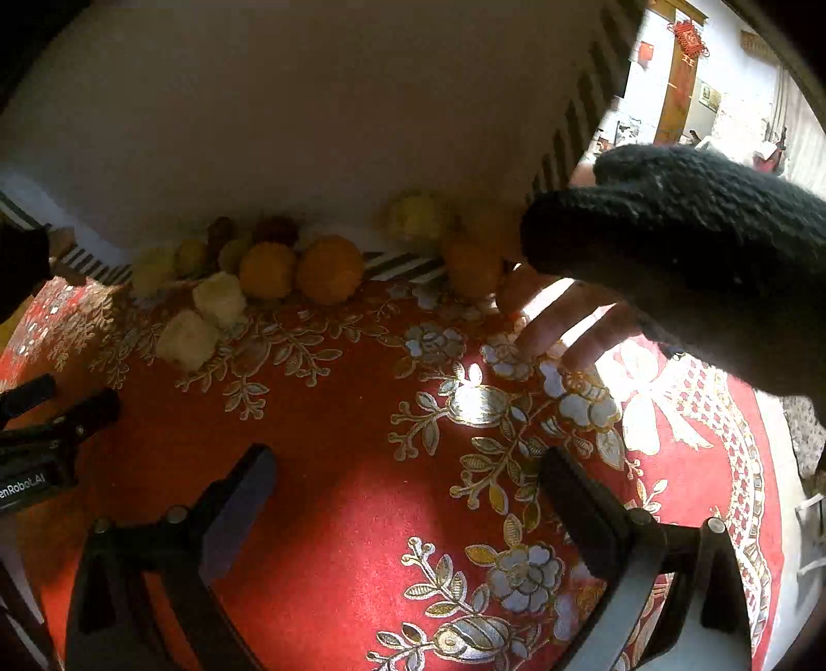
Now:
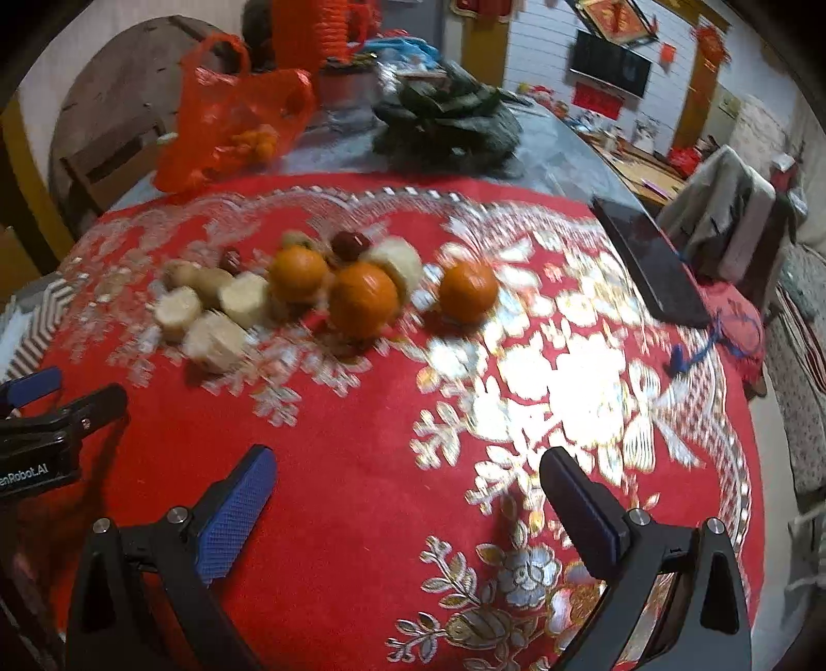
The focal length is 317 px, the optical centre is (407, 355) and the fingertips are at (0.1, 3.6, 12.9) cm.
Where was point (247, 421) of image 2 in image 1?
[218, 417]
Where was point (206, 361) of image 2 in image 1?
[177, 360]
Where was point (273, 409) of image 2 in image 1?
[241, 403]
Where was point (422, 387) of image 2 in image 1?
[398, 375]
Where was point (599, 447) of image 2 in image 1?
[596, 430]
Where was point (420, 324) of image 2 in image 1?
[395, 312]
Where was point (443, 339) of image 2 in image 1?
[419, 325]
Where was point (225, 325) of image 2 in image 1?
[197, 325]
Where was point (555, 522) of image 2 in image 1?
[552, 516]
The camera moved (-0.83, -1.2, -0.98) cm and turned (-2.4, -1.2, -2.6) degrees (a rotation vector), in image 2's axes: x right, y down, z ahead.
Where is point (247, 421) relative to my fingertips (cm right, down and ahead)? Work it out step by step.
In image 1: (218, 417)
Lens distortion: large, but it mostly cancels out here
With the camera's turn undone = (218, 417) rotated by (2.4, 1.2, 2.6) degrees = (226, 394)
Shift in y = 394 − 421 = -27 px
Pixels from centre = 394 − 355 = 39 px
Depth = (focal length × move down − pixels from centre × move ahead) ÷ shift = (317 × (-1.2) − 39 × (-0.98)) ÷ (-27) = (-380.4 − (-38.22)) ÷ (-27) = -342.18 ÷ (-27) = 12.7 cm
Right of the camera ≈ -7.1 cm
Down from the camera ≈ 3.0 cm
Offset = (right, down, depth) − fingertips = (-7.1, 3.0, 12.7) − (0.1, 3.6, 12.9) = (-7.2, -0.6, -0.2) cm
Between the fingers? no
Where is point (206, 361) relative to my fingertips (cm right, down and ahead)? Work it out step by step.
In image 1: (177, 360)
Lens distortion: too large to triangulate
Estimated depth ≈ 13.7 cm
Right of the camera ≈ -10.2 cm
Down from the camera ≈ 0.3 cm
Offset = (right, down, depth) − fingertips = (-10.2, 0.3, 13.7) − (0.1, 3.6, 12.9) = (-10.3, -3.3, 0.8) cm
Between the fingers? no
